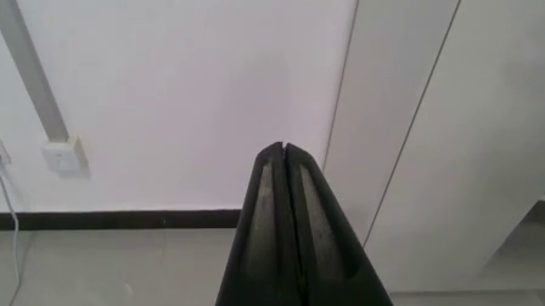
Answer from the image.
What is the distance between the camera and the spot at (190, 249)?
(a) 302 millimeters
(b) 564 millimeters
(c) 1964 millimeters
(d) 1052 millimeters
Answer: (d)
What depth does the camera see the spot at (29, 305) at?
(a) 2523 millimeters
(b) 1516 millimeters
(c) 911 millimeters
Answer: (c)
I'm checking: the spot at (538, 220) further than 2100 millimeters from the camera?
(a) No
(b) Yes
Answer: (a)
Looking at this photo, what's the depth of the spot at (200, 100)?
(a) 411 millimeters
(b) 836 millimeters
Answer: (b)
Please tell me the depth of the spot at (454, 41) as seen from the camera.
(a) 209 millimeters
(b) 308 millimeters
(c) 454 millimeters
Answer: (c)
